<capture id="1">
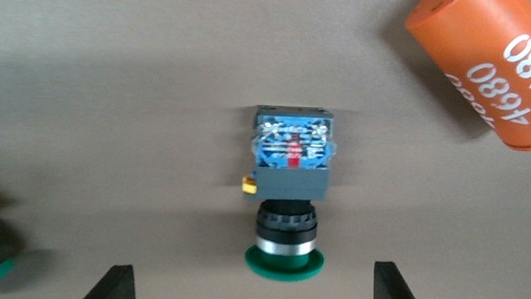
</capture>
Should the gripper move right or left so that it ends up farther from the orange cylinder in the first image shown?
left
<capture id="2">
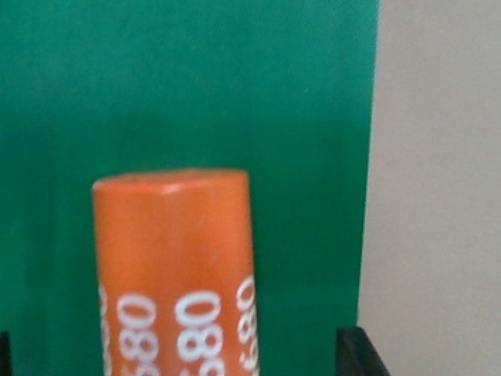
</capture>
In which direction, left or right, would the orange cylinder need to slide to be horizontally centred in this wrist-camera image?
right
